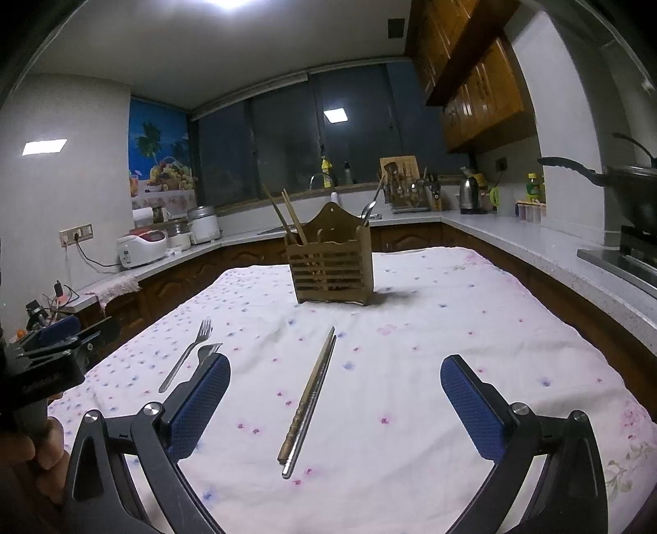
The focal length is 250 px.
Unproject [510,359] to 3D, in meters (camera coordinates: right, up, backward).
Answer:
(0.202, -0.087, -0.228)

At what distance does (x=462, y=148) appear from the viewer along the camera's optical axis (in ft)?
5.02

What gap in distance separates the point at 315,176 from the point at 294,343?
1945 millimetres

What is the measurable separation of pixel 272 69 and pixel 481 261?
7.485ft

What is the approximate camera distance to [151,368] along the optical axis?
31.1 centimetres

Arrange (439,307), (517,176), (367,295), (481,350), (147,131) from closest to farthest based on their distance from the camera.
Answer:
(481,350)
(439,307)
(367,295)
(517,176)
(147,131)

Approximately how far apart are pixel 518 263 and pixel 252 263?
1.50 metres

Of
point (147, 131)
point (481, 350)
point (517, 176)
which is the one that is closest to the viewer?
point (481, 350)

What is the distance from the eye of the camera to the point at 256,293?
59.3 cm

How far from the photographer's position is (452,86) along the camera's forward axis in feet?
3.74

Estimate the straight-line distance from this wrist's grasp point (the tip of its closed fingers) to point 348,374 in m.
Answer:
0.16

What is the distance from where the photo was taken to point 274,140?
2007mm

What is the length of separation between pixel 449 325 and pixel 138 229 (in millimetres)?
1744

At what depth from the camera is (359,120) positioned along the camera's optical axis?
1.84 metres

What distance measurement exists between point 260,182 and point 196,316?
195.1cm

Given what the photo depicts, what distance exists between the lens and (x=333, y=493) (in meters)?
0.14

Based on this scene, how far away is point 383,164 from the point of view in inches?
66.12

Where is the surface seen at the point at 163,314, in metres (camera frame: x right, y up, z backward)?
(-0.883, -0.163, -1.104)

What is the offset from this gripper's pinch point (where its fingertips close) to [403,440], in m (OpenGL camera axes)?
(0.056, -0.093, -0.045)

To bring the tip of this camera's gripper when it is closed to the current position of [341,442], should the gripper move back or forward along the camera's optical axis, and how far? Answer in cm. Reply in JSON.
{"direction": "forward", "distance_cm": 5.5}

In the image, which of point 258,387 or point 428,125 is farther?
point 428,125

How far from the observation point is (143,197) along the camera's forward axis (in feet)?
5.04

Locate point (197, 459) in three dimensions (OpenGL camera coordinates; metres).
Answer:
(-0.124, -0.161, -0.165)

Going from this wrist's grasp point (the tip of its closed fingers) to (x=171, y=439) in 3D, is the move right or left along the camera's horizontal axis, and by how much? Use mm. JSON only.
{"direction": "left", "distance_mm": 50}

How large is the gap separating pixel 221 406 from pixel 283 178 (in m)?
2.16

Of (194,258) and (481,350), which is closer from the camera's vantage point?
(481,350)
